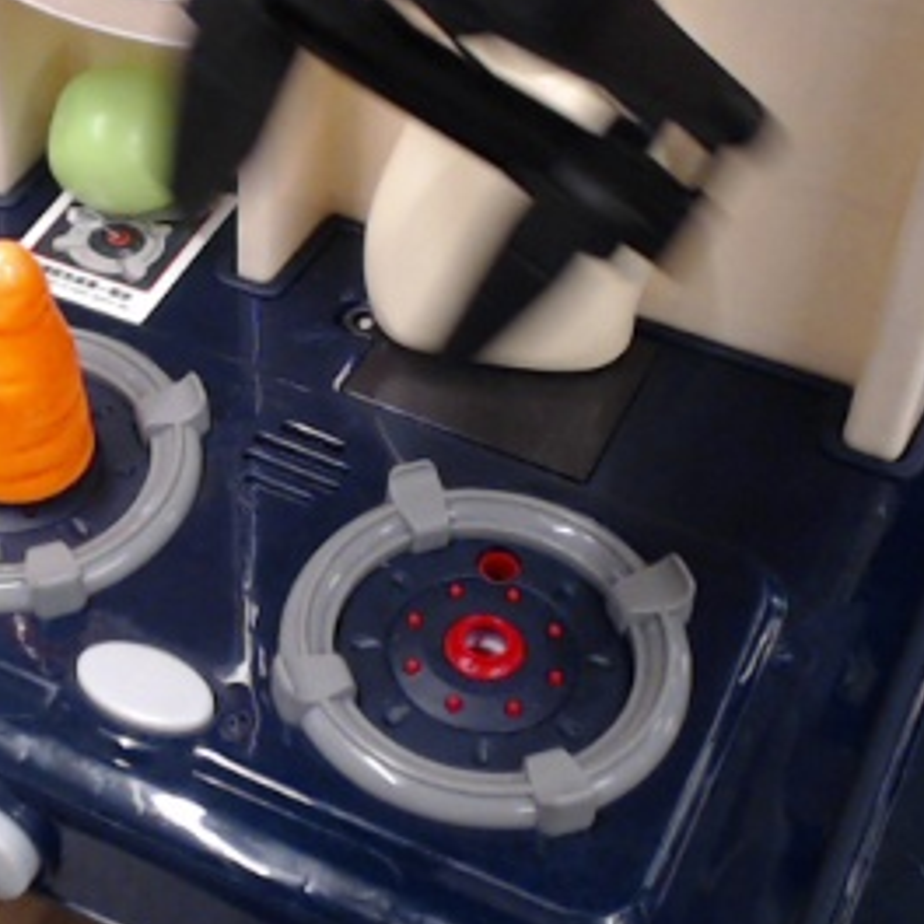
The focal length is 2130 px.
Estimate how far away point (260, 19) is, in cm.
33.8
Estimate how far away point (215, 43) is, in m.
0.345
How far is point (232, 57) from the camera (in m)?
0.344
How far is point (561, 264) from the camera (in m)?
0.338
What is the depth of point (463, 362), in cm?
36.0
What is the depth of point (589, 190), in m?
0.328
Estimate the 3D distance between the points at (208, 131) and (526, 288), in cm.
6.0
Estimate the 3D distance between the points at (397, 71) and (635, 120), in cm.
3.9
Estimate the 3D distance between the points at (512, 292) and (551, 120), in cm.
2.8
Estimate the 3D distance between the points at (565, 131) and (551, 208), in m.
0.014
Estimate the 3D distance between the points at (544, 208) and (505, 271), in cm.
1.5
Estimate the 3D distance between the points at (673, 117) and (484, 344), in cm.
5.3
